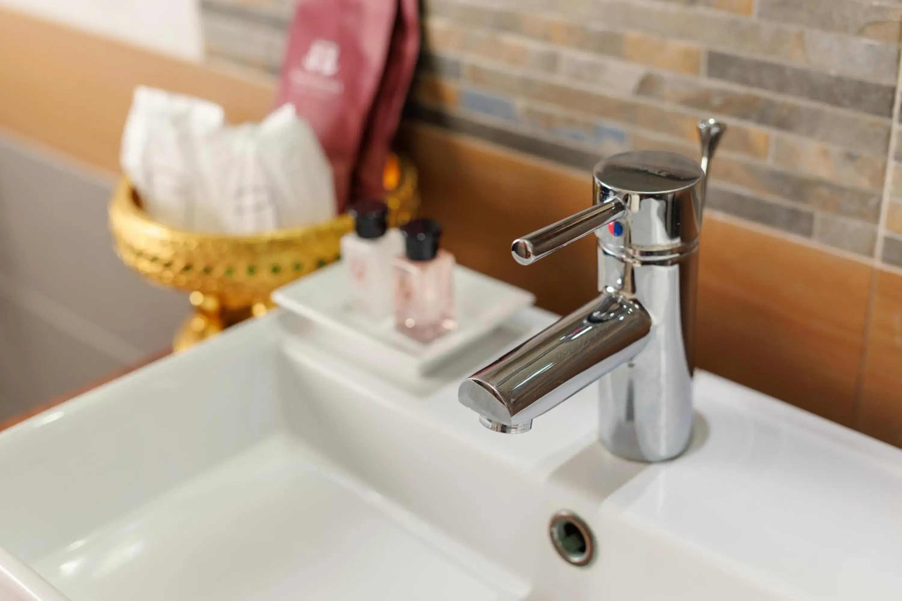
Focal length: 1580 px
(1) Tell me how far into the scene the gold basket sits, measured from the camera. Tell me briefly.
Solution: The scene depth at the gold basket is 96.4 cm.
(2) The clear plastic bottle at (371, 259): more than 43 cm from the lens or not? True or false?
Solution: True
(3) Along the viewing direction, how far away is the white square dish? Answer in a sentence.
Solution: The camera is separated from the white square dish by 92.1 cm.
